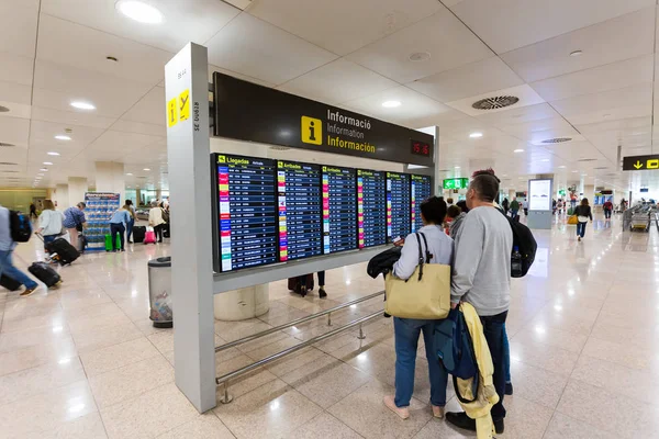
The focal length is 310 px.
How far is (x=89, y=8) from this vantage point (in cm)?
259

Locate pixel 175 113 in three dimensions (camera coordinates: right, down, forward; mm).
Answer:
(-1181, -811, 2381)

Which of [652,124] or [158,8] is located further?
[652,124]

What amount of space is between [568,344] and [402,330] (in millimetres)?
2442

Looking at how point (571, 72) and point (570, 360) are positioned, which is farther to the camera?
point (571, 72)

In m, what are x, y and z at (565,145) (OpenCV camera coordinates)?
(6.85, -2.16, 9.05)

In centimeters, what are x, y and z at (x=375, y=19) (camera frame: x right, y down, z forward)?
(41, -180, 279)

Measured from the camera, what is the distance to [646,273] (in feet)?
21.0

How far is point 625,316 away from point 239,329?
16.5 feet

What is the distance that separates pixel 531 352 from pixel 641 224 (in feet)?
56.3

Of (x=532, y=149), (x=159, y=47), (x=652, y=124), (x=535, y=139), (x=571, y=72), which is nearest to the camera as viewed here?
(x=159, y=47)

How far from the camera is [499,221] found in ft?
6.56

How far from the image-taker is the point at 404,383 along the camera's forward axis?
2.21 metres

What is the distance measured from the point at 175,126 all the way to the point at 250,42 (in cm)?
142

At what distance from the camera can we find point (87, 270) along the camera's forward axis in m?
7.20

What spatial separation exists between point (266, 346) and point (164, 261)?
6.23 ft

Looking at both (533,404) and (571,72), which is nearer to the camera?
(533,404)

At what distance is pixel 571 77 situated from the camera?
4.15 m

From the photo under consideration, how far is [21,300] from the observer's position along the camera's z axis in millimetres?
5039

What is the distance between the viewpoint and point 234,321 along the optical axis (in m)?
4.12

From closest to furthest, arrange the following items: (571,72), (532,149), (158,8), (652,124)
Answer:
(158,8) < (571,72) < (652,124) < (532,149)

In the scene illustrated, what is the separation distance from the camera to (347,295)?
5.18 meters

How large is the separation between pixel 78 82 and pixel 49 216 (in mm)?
5157
